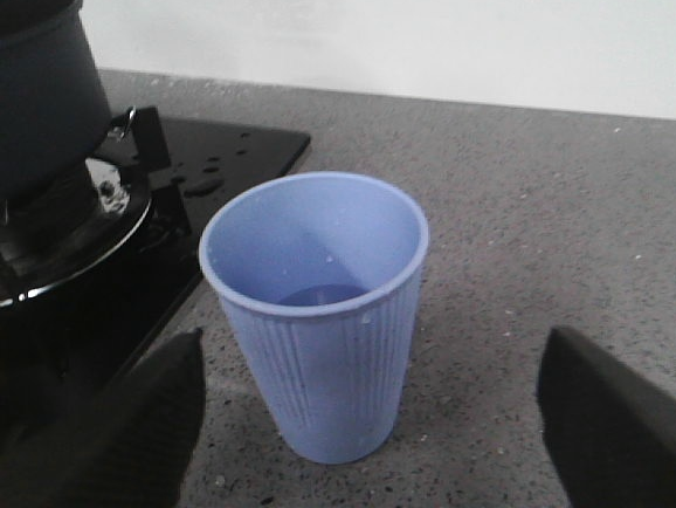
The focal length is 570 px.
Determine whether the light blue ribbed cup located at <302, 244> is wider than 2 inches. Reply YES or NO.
YES.

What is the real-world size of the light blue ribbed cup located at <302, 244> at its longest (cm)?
I'd say 11.2 centimetres.

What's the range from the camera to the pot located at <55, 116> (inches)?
12.3 inches, roughly.

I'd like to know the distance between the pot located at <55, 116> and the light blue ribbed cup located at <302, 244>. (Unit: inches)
Estimated: 6.6 inches.

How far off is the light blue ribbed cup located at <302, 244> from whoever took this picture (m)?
0.248 metres or so.

